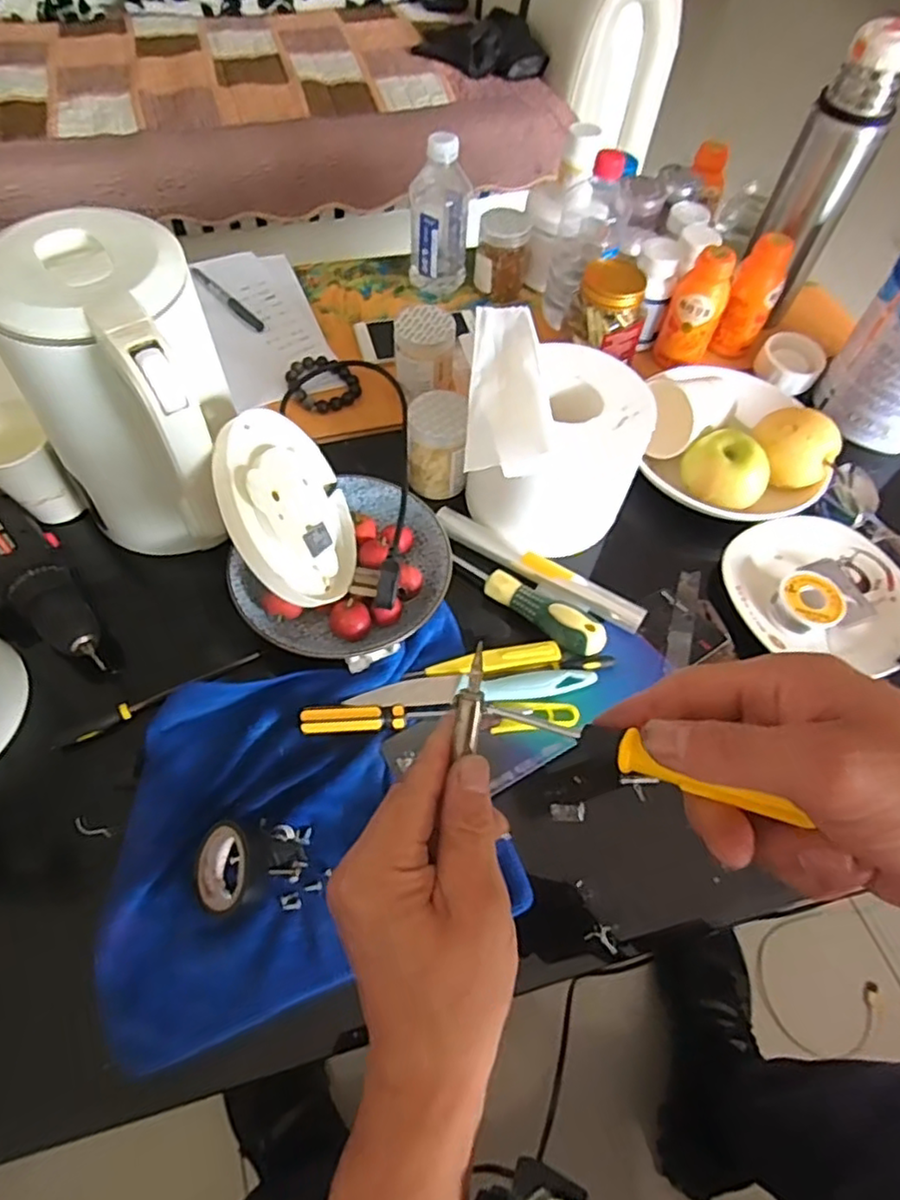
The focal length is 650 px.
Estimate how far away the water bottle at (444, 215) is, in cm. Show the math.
Opposite edges: (440, 131), (440, 298)
True size: about 18.9 cm
Apparent size = 298 - 131 = 167 px
Distance from the camera = focal length * true size / apparent size = 650 * 18.9 / 167 = 73.6 cm
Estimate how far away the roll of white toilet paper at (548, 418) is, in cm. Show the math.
Opposite edges: (524, 307), (524, 551)
True size: about 21.6 cm
Apparent size = 551 - 307 = 244 px
Distance from the camera = focal length * true size / apparent size = 650 * 21.6 / 244 = 57.5 cm
